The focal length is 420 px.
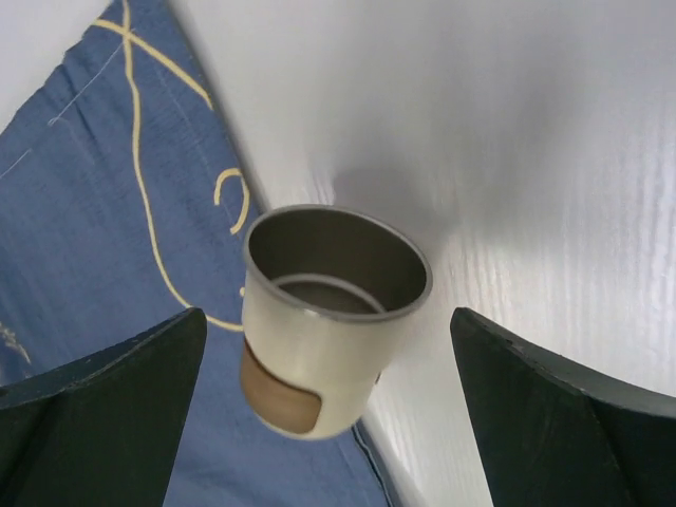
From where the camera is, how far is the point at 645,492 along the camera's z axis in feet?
0.20

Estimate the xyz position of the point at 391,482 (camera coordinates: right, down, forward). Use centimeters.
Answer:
(3.4, 14.1, 25.8)

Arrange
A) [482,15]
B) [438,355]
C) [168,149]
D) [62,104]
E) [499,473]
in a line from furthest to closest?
[62,104] → [168,149] → [438,355] → [482,15] → [499,473]

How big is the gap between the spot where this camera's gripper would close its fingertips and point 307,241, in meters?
0.04

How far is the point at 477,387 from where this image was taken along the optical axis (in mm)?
122

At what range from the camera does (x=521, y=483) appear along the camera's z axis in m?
0.10

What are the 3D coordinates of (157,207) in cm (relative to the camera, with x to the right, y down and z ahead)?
(-11.2, -3.1, 25.7)

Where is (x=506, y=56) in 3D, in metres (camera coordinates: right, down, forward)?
(0.061, -0.073, 0.149)

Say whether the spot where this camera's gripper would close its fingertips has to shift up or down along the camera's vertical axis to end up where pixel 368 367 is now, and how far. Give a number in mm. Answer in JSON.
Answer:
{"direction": "down", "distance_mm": 19}

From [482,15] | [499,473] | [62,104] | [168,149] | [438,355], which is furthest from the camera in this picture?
[62,104]

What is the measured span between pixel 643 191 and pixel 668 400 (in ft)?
0.35

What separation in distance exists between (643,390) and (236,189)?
0.20 meters

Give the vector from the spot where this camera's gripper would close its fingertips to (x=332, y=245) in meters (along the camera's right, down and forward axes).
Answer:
(0.001, -0.025, 0.024)

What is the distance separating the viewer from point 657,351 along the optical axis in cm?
16.4

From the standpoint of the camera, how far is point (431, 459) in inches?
9.37

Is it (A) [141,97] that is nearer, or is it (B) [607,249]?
(B) [607,249]

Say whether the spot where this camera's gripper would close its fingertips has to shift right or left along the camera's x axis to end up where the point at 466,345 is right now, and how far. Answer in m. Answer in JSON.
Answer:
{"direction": "right", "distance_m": 0.045}

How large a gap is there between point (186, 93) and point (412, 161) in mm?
125

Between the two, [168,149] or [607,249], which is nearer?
[607,249]

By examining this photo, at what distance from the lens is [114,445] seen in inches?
3.40

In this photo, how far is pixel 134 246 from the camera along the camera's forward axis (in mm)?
281

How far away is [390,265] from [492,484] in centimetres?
8.5

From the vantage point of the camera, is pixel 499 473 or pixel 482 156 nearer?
pixel 499 473

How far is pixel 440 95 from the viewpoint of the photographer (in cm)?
16.4

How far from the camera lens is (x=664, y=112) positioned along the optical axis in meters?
0.14

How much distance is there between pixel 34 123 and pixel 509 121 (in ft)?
0.98

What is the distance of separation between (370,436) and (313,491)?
0.270ft
